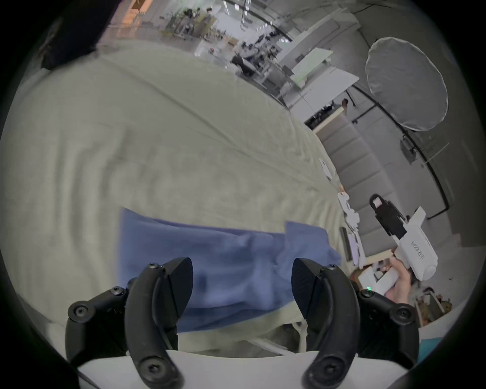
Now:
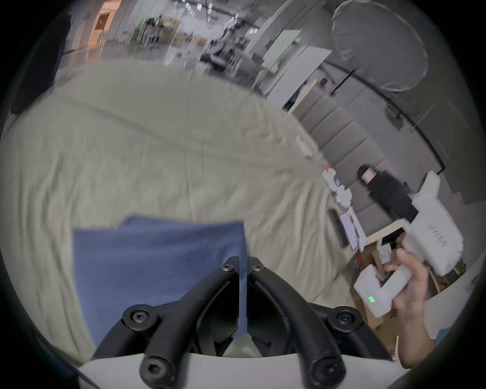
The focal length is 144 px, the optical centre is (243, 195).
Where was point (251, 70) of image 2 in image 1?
[279, 80]
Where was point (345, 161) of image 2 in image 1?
[357, 187]
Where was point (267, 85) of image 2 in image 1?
[291, 98]
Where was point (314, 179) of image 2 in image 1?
[332, 199]
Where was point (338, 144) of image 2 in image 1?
[354, 171]
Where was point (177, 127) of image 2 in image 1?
[240, 134]
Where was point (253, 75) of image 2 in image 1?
[279, 85]
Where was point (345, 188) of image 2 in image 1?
[355, 211]
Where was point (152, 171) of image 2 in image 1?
[227, 170]
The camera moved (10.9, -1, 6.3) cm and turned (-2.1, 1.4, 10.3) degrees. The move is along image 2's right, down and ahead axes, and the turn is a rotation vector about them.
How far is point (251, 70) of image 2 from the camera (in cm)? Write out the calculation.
Same point in image 1: (279, 80)
Lens distortion: too large to triangulate
Depth ~ 380.8 cm
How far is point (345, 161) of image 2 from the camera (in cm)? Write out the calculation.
Same point in image 1: (357, 187)
Lens distortion: too large to triangulate
Depth ~ 71.9 cm
